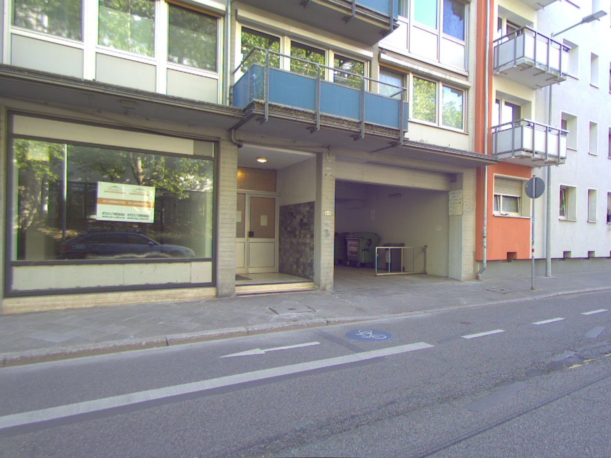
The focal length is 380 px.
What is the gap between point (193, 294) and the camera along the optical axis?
8.03m

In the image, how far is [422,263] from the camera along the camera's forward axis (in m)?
13.5

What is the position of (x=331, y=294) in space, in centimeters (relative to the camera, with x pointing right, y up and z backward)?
(61, -145, -864)

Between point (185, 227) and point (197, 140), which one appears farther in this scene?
point (185, 227)

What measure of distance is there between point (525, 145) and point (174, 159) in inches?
404

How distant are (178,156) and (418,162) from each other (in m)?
6.73

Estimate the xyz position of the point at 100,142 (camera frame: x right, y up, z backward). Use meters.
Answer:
(-3.88, 1.57, -7.28)

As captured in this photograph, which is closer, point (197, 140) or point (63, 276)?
point (63, 276)

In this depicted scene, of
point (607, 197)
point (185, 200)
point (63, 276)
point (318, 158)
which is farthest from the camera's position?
point (607, 197)

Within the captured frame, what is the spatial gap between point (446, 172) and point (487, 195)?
4.95 ft

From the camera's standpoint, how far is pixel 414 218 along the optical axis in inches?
548

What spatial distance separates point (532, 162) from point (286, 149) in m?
9.31

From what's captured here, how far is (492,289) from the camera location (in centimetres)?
1012

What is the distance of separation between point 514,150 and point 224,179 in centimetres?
894

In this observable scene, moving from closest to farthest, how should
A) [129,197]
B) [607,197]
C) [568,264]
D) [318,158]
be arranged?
[129,197]
[318,158]
[568,264]
[607,197]

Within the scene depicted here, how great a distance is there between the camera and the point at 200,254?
885cm

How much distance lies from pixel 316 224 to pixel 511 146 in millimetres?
6908

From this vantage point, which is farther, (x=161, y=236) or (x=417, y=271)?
(x=161, y=236)

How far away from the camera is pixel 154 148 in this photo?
7669 mm

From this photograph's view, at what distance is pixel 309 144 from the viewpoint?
934 centimetres

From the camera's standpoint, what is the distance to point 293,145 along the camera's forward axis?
29.9ft

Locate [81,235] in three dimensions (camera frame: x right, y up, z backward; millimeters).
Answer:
(-11126, -320, -19183)

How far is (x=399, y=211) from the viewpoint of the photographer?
1463cm
